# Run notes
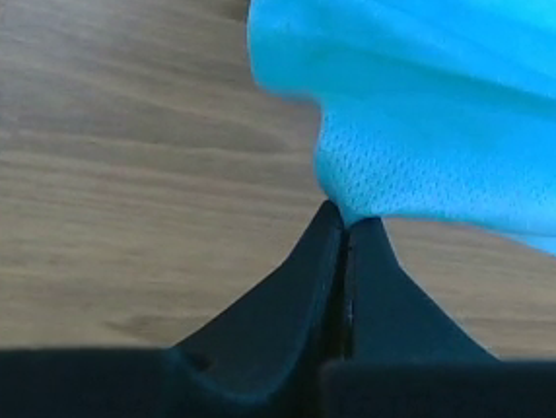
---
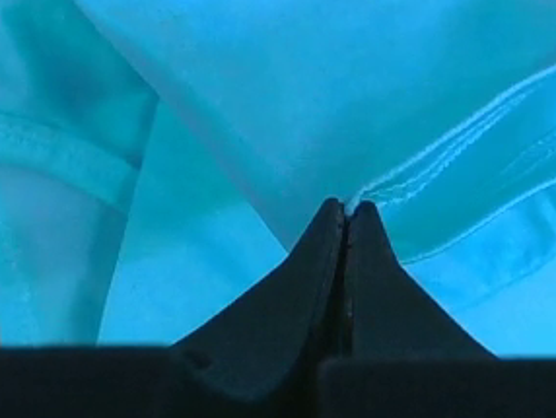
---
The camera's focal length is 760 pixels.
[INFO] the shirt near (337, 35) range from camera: 21cm
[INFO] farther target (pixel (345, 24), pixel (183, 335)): pixel (183, 335)
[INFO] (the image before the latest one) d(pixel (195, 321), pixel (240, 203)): 5cm
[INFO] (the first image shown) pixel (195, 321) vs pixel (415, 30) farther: pixel (195, 321)
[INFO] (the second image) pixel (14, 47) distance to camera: 24cm
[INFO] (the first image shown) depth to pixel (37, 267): 24cm
